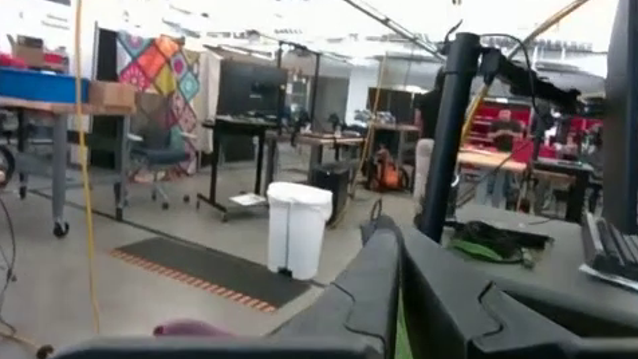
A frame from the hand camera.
Estimate the distance between the camera and point column 102, row 209.
Answer: about 4.05 meters
What depth would a depth sensor at the camera report for point column 153, row 82?
Answer: about 5.20 meters
What is the distance between the camera and point column 149, row 89?
Answer: about 5.18 meters
Tell me the distance from the viewpoint to point column 303, row 93.
Answer: about 5.07 meters
Is point column 263, row 186 in excess of 6 meters from the lens? Yes or no?
Answer: no
How far is point column 149, row 89 located from point column 102, row 209?
Answer: about 1.73 meters
